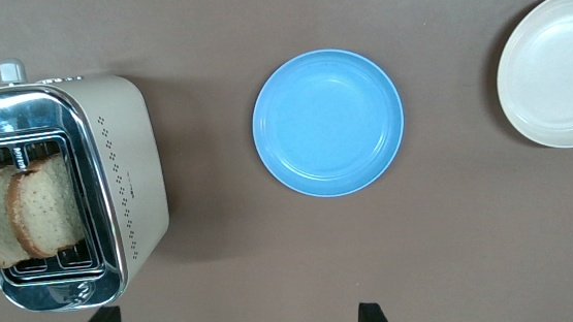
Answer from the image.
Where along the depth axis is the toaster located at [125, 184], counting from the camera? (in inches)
17.7
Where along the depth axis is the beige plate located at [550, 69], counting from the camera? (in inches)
19.8
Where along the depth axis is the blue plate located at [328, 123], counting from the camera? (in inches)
21.4
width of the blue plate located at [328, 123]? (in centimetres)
20.0
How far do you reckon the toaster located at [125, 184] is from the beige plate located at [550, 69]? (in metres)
0.541
